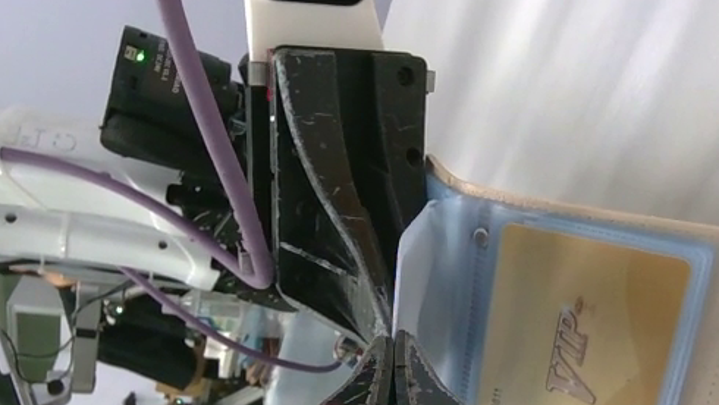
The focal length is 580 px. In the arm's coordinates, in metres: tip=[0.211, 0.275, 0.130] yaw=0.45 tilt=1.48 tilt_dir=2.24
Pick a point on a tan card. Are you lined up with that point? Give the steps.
Tan card: at (584, 310)
Where the gripper would land, going straight down: (581, 374)
Offset right in the picture ≈ 0.009 m
Offset up in the picture ≈ 0.017 m
Picture right, in the arm's axes = (cos(yaw), sin(yaw)) = (cos(0.45), sin(0.45)) = (0.900, 0.435)
Picture up, in the arm's axes = (-sin(yaw), cos(yaw)) = (-0.435, 0.900)
Move = offset right · picture right + offset up · picture up = 0.009 · (0.900, 0.435) + 0.017 · (-0.435, 0.900) = (0.001, 0.019) m
Goal = tip + move = (0.211, 0.275) + (0.001, 0.019) = (0.212, 0.294) m
Length of the move = √(0.001² + 0.019²) = 0.019 m
Lined up (within 0.02 m)? 0.019 < 0.02, so yes
